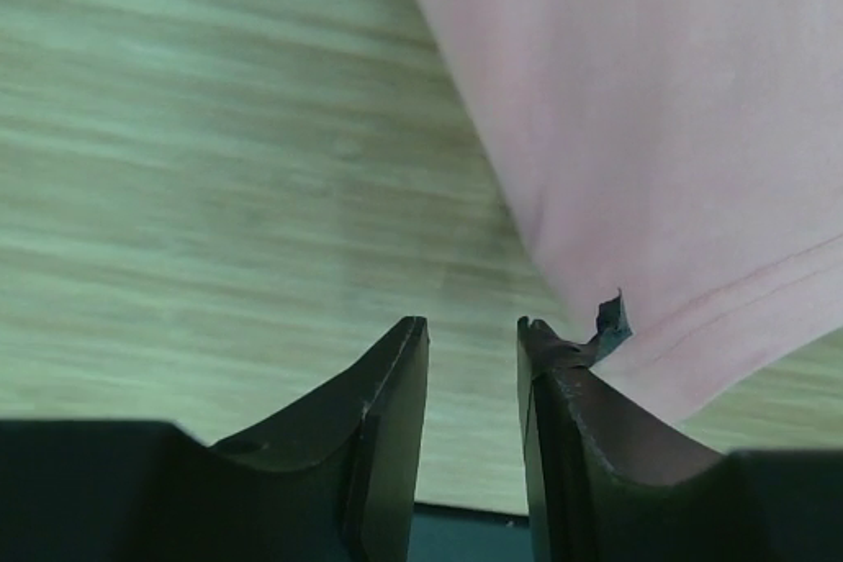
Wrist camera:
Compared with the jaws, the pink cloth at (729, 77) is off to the right.
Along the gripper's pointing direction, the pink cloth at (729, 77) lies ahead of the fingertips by 4 centimeters.
